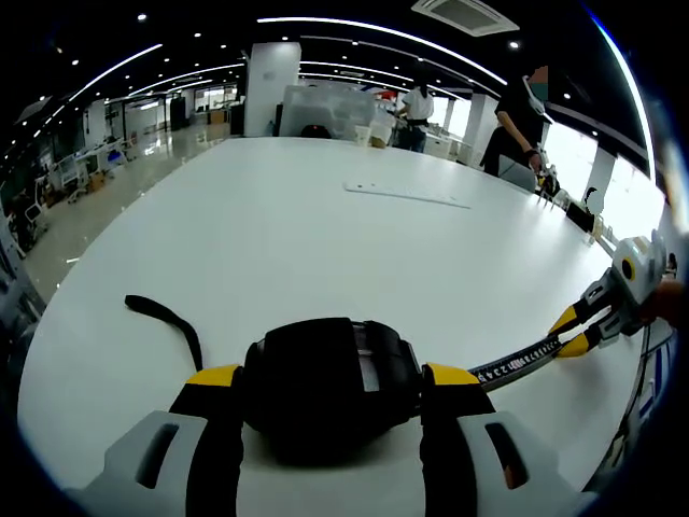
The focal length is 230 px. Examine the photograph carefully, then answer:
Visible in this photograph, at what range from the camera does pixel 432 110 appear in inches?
88.88

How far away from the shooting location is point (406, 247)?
11.53 inches

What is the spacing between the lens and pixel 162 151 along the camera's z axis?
291.5cm

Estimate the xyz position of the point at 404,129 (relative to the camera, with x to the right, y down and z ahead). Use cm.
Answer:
(83.4, -172.2, 249.3)

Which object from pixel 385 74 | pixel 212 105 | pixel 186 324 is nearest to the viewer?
pixel 186 324

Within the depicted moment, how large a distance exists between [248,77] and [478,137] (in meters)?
5.73

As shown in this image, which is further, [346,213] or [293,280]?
[346,213]

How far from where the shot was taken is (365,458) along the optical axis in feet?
0.35

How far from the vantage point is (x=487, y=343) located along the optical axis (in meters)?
0.18

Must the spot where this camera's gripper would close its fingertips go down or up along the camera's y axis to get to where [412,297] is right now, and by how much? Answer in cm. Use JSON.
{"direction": "up", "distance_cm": 2.3}

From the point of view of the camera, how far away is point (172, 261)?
0.706ft

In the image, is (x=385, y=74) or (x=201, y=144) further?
(x=385, y=74)

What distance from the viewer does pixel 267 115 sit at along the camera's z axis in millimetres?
4202

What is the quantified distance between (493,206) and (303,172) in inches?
21.01

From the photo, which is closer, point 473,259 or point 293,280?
point 293,280

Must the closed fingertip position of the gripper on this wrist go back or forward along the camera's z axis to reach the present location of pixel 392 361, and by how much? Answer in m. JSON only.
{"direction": "back", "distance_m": 0.038}

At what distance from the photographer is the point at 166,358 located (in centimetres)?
12.9

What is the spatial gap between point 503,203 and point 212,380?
0.84 meters

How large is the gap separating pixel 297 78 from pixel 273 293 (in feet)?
18.86

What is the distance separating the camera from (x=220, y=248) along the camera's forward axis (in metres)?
0.24

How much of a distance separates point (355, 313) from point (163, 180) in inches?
22.18

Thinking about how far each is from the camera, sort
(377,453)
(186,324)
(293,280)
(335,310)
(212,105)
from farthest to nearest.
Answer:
(212,105)
(293,280)
(335,310)
(186,324)
(377,453)

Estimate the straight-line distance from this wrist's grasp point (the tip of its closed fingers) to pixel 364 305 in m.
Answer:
0.10

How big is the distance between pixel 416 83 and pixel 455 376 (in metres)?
3.33

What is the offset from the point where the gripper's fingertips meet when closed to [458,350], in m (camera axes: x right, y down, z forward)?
(0.104, 0.021, 0.061)

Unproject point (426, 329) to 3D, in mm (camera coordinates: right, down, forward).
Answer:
(80, 61, 193)

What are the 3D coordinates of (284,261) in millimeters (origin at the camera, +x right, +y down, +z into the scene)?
(-59, -2, 242)
